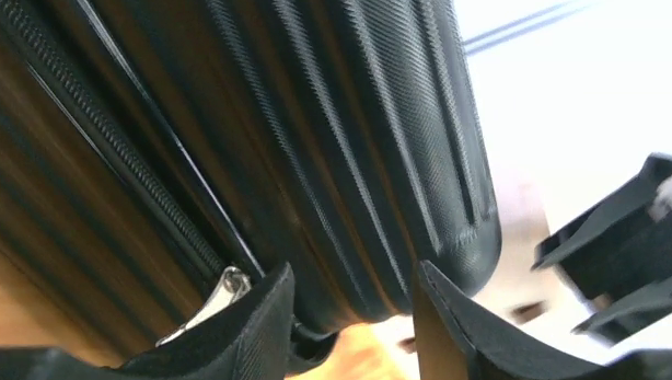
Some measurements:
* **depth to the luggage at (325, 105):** 15.2 centimeters
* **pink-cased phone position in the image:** Not visible
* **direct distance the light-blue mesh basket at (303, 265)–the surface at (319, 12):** Light-blue mesh basket not found
